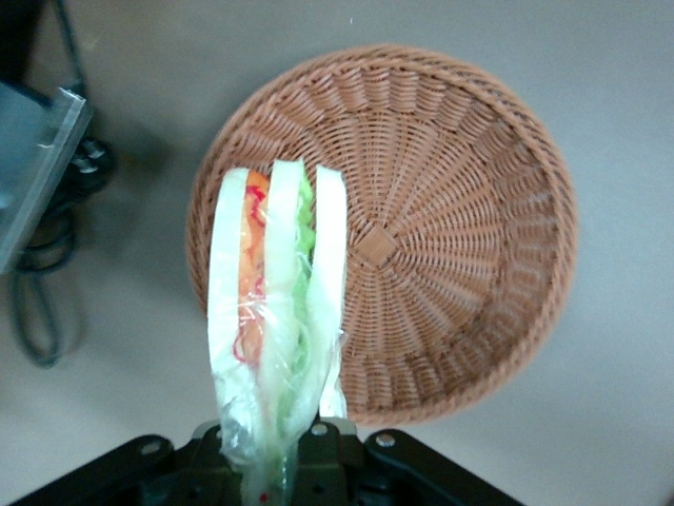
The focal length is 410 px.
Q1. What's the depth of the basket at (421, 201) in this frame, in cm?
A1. 33.4 cm

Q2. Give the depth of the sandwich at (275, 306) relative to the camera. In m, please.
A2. 0.120 m

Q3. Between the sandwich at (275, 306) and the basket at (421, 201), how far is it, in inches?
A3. 9.4 in

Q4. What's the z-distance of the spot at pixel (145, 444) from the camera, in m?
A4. 0.107 m

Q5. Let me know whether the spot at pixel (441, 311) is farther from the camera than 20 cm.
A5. yes

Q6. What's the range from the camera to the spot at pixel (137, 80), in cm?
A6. 34.2 cm

